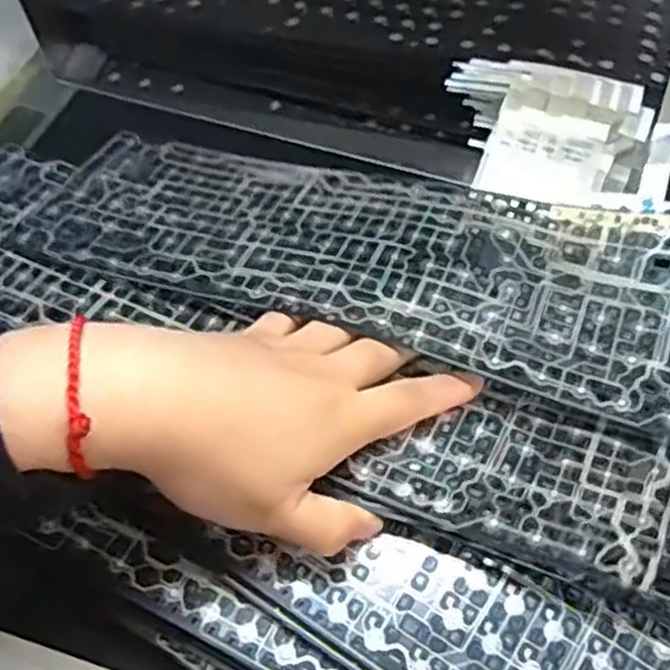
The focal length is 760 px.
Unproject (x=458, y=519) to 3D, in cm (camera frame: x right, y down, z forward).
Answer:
(5.2, 7.9, 31.6)

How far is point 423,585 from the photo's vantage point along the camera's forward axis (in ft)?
1.046

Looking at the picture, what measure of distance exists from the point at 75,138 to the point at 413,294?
315 millimetres

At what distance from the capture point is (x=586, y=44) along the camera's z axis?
47.5 centimetres

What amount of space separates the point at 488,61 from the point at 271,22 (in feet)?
0.491

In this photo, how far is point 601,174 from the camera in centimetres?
42.0

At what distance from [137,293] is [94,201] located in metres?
0.079

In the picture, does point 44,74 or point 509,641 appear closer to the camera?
point 509,641

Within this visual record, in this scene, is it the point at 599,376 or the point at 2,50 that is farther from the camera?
the point at 2,50

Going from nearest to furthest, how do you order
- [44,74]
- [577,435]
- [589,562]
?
[589,562] → [577,435] → [44,74]

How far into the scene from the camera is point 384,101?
1.727 feet

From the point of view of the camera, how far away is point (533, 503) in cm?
31.7

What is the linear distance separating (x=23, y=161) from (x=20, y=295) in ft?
0.366

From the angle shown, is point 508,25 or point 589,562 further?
point 508,25

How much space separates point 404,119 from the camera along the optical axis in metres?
0.527

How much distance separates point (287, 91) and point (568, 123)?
204 mm

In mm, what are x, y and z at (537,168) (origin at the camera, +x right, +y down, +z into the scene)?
(116, -95, 428)

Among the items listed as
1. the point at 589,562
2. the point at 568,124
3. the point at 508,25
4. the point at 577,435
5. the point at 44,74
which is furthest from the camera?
the point at 44,74

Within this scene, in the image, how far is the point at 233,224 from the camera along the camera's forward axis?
432 mm

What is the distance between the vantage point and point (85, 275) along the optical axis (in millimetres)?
420

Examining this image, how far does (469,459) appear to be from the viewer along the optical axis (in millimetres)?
338

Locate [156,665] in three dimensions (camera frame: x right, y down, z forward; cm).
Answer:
(-8.0, 14.8, 34.2)

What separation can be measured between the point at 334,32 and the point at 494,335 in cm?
26.9
